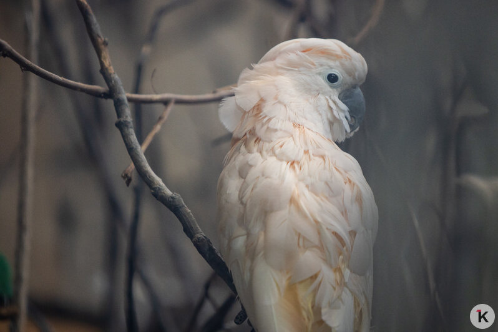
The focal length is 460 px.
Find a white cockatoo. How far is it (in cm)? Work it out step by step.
Position in the image: (297, 190)
Endpoints: (292, 40), (302, 330)
Size in pixels = √((302 − 292)² + (330 − 40)²) = 290 px
Real size ≈ 28.1 cm
Distance = focal length × real size / size in pixels = 460 × 28.1 / 290 = 44.6 cm
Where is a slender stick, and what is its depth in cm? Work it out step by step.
Position in the image: (148, 140)
Endpoints: (125, 181), (173, 99)
Size in pixels = √((173 − 125)² + (181 − 99)²) = 95 px
Real size ≈ 11.4 cm
Distance = focal length × real size / size in pixels = 460 × 11.4 / 95 = 55.2 cm
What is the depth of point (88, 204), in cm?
65.9
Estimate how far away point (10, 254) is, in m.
0.633
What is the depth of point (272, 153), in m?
0.453
